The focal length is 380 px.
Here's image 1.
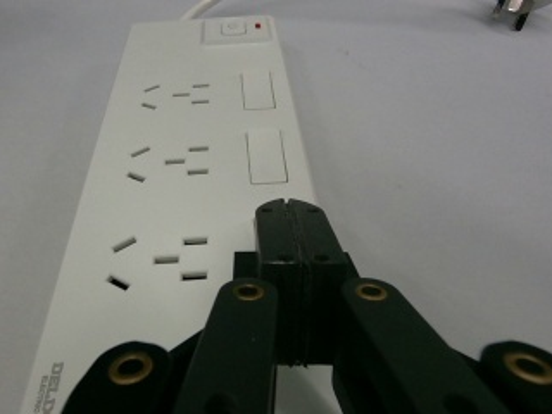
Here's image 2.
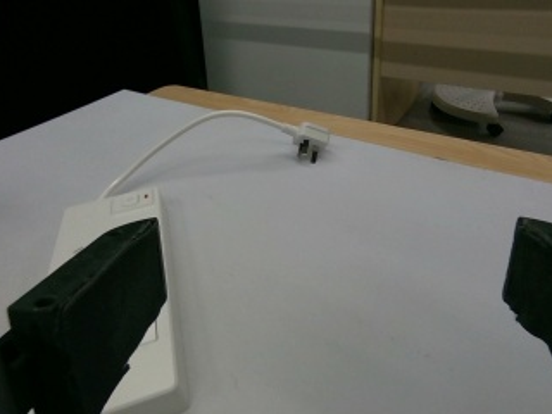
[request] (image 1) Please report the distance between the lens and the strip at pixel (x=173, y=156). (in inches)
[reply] About 5.7 inches
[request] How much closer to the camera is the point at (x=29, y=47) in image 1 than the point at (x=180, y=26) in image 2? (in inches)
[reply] 47.5 inches
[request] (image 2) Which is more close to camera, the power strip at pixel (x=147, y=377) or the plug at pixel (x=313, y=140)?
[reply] The power strip
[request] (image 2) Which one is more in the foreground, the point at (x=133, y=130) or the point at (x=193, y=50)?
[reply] The point at (x=133, y=130)
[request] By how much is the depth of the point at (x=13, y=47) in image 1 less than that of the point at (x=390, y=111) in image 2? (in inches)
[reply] 55.2 inches
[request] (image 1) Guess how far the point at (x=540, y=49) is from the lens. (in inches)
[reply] About 9.6 inches
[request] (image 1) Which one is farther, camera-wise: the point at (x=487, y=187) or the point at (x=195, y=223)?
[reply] The point at (x=487, y=187)
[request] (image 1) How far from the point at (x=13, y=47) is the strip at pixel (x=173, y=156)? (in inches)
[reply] About 7.6 inches
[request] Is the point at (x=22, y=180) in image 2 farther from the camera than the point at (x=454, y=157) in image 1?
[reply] Yes
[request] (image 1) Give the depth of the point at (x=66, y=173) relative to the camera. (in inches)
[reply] About 6.7 inches
